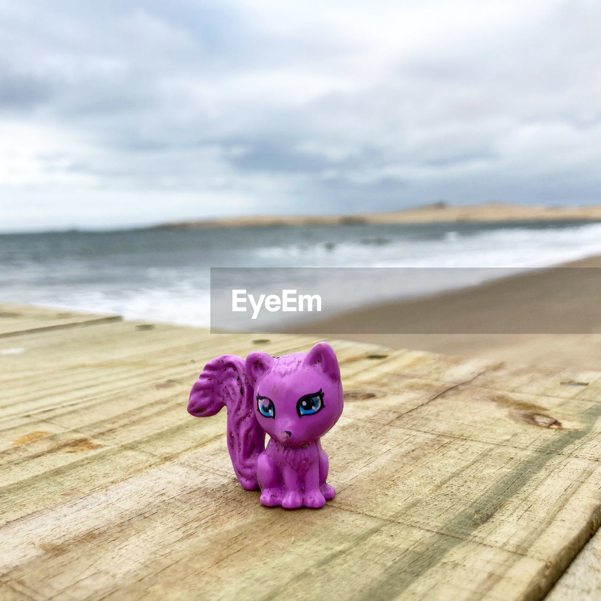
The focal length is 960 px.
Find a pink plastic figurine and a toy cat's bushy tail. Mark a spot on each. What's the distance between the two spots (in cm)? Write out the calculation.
Pink plastic figurine: at (278, 414), depth ≈ 22.0 cm
Toy cat's bushy tail: at (239, 412), depth ≈ 23.1 cm
Difference across the image ≈ 1.0 cm
Depth difference = 23.1 - 22.0 = 1.1 cm
Distance = sqrt(difference across the image^2 + depth difference^2) = sqrt(1.0^2 + 1.1^2) = 1.5 cm
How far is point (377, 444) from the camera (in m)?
0.249
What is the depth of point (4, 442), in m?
0.256
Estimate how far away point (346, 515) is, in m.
0.211
